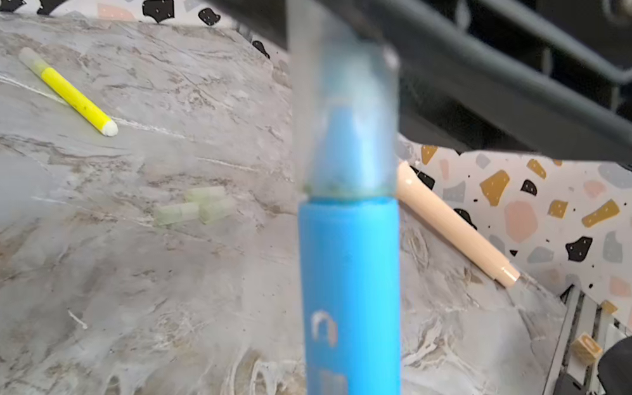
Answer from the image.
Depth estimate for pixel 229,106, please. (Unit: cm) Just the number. 60.1
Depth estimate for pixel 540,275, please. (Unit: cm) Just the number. 63.4
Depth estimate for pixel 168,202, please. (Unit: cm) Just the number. 42.0
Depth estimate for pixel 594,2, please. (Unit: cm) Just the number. 7.0
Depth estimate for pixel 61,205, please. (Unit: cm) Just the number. 37.3
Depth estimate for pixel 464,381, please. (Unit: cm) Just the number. 38.5
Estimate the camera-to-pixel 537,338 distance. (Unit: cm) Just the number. 47.4
